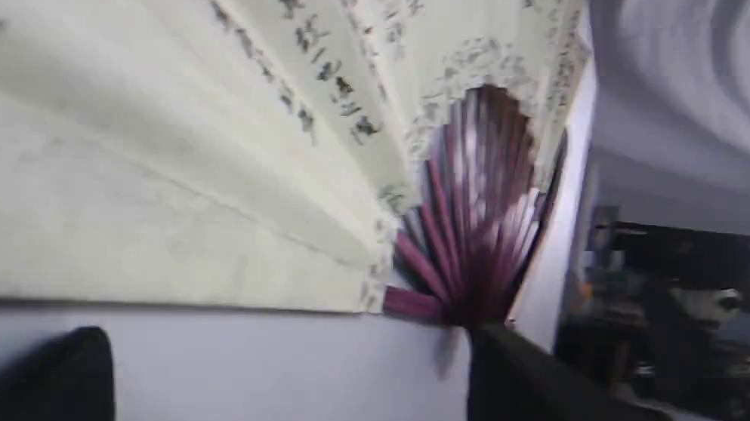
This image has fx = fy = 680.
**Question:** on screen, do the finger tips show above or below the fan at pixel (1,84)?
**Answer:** Below.

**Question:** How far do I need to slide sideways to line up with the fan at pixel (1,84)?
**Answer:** 1.7in to the left.

